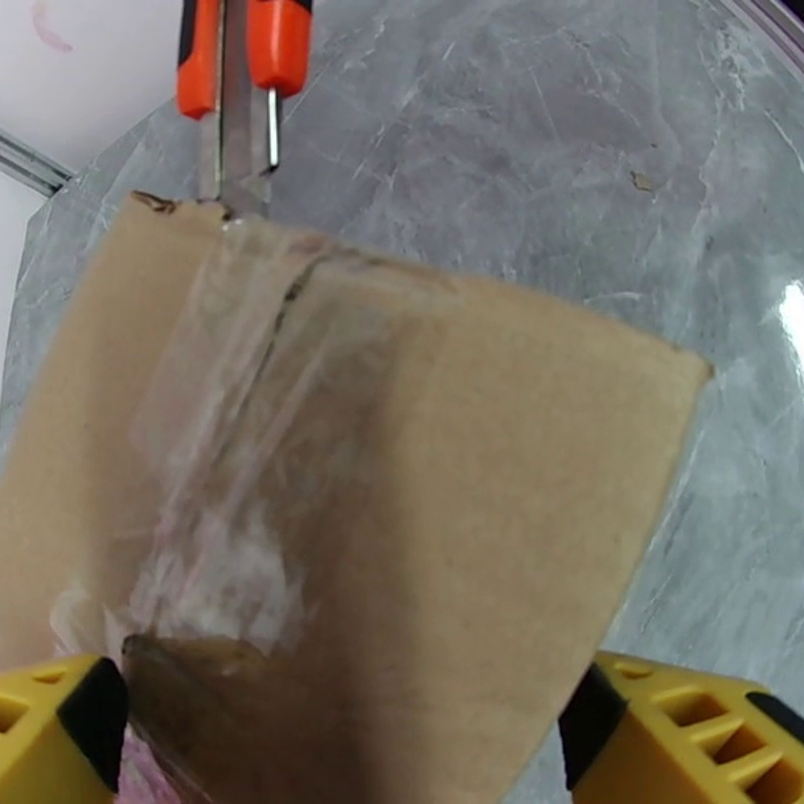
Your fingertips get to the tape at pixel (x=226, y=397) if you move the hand 2 cm left, 4 cm up and 3 cm forward.
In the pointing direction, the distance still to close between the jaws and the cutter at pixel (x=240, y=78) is 6 cm.
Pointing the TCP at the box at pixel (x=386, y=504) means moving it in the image up.
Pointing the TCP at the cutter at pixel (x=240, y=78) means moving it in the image up.
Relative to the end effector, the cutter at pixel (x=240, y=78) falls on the left.
